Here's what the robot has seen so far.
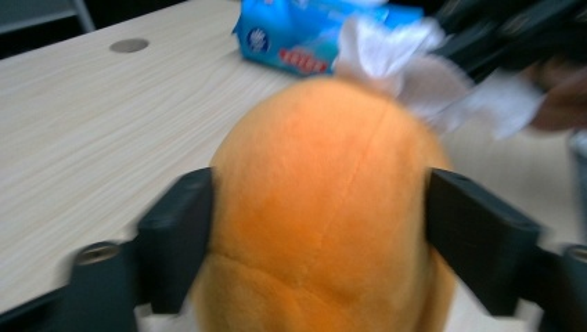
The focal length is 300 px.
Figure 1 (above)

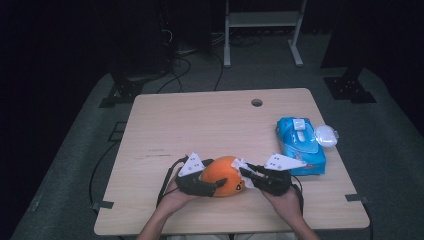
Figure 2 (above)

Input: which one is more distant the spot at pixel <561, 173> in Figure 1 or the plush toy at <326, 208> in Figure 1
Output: the spot at pixel <561, 173> in Figure 1
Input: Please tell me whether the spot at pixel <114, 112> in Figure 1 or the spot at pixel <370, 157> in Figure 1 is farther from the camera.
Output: the spot at pixel <114, 112> in Figure 1
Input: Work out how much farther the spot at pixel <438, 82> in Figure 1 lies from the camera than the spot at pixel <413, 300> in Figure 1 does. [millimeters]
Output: 27 mm
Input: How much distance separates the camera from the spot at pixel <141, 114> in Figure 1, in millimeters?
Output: 294 mm
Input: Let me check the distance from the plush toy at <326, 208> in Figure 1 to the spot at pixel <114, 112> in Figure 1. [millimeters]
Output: 287 mm
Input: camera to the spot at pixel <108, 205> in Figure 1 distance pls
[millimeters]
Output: 215 mm
